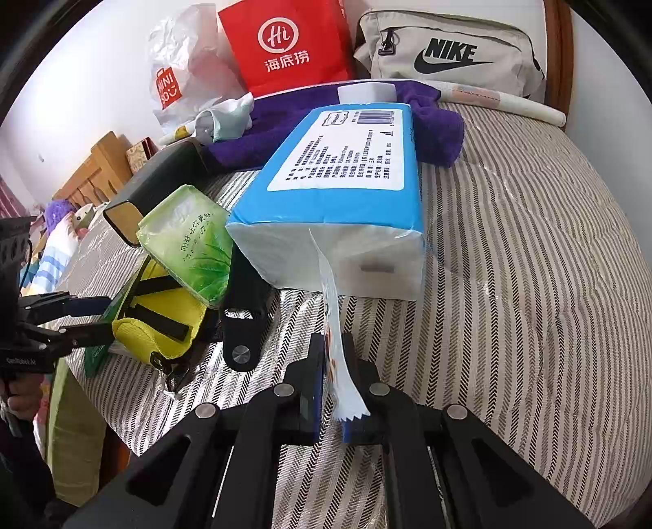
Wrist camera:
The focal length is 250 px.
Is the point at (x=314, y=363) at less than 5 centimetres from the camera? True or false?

false

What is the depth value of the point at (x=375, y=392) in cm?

about 7.6 centimetres

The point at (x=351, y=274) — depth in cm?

about 12.1 centimetres

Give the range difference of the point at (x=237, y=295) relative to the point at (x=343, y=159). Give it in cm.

about 2.1 centimetres

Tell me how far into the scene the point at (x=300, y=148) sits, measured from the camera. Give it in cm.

about 13.5 centimetres

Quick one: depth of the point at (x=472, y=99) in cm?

about 28.2 centimetres

